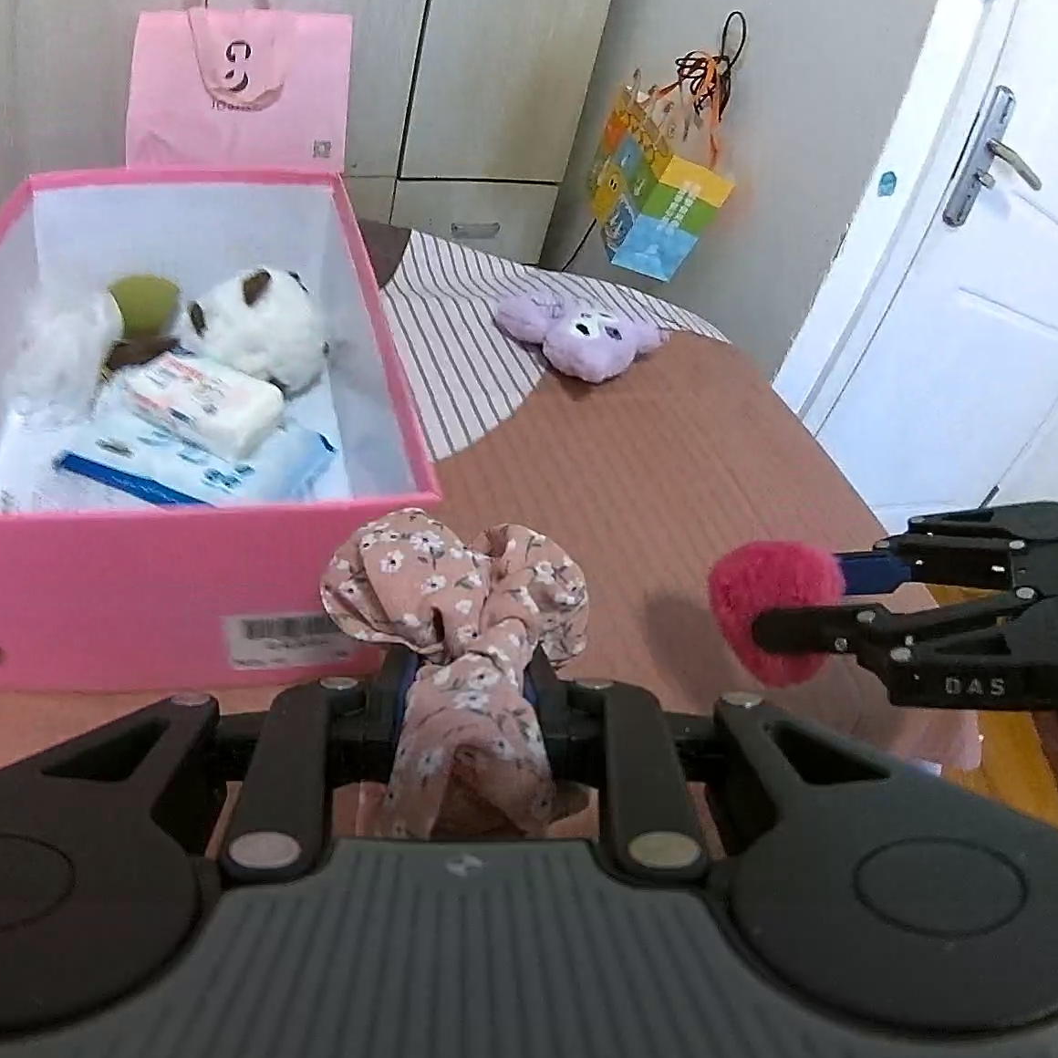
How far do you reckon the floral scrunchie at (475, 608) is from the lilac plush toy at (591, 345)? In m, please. 0.341 meters
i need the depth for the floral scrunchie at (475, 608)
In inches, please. 5.5 inches
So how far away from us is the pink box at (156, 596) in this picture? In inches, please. 8.0 inches
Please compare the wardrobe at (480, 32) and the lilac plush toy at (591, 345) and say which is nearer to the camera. the lilac plush toy
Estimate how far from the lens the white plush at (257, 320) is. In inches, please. 13.5 inches
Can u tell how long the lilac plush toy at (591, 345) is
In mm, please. 105 millimeters
